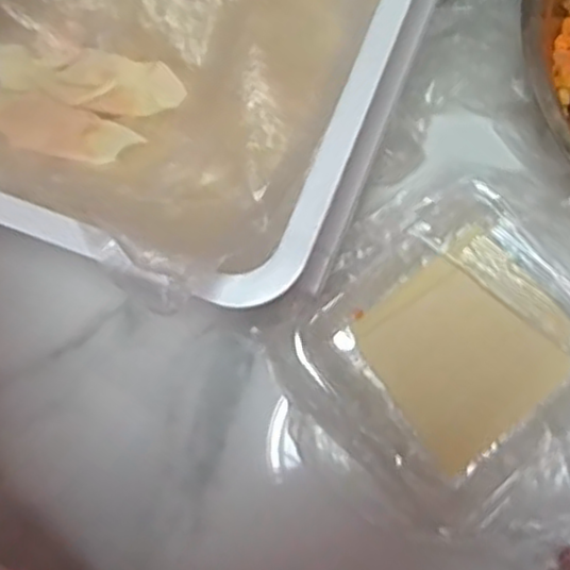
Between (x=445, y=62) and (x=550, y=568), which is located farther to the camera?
(x=445, y=62)

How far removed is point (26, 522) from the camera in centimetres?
41.1

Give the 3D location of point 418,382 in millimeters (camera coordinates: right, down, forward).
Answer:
(69, 50, 391)

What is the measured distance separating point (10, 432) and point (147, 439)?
0.068 metres

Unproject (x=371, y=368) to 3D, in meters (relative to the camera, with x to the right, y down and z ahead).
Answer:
(0.046, 0.042, 0.395)

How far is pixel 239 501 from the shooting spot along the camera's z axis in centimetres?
39.8

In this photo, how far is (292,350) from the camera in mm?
390

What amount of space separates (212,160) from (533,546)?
23.7 cm

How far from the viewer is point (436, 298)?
0.389 metres

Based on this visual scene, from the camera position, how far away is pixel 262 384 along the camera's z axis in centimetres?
40.5

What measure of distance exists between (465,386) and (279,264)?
14.2 centimetres

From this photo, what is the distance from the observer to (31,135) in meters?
0.385

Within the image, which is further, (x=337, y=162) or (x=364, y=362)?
(x=364, y=362)

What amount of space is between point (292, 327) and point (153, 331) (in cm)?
7.7

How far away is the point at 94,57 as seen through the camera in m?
0.386

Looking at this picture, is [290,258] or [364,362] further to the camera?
[364,362]

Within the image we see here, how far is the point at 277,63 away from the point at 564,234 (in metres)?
0.179

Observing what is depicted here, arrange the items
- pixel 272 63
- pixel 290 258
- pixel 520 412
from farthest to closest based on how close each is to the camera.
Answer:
pixel 520 412 → pixel 272 63 → pixel 290 258

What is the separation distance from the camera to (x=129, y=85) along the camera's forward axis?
1.256 feet

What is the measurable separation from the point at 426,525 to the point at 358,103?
0.206 metres

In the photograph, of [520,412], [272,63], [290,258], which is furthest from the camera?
[520,412]

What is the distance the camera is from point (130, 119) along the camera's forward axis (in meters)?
0.382

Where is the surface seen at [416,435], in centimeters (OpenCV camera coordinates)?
(6.7, 7.5, 38.7)
